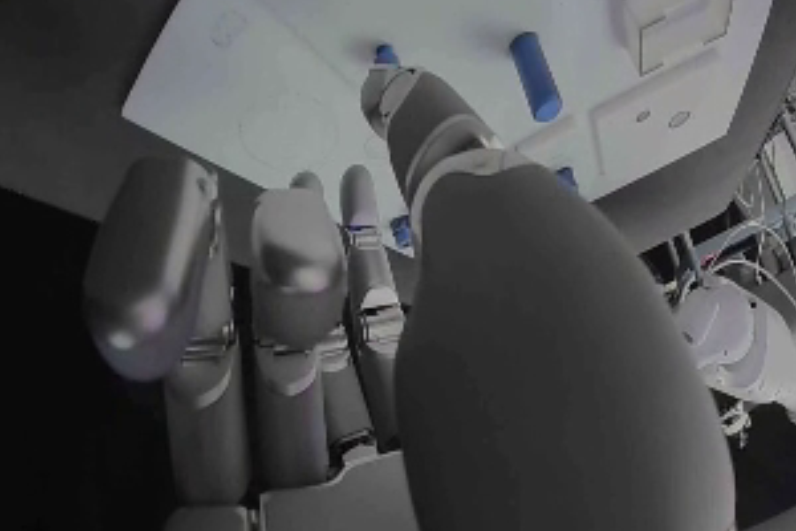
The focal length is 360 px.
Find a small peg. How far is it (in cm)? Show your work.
Pixel: (537, 73)
Opposite edges: (520, 33), (551, 120)
Apparent size = √((551 − 520)² + (120 − 33)²) = 92 px
Real size ≈ 4.0 cm
Depth = focal length × real size / apparent size = 360 × 4.0 / 92 = 15.7 cm
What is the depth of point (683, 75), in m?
0.224
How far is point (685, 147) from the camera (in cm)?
32.8
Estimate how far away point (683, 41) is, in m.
0.176
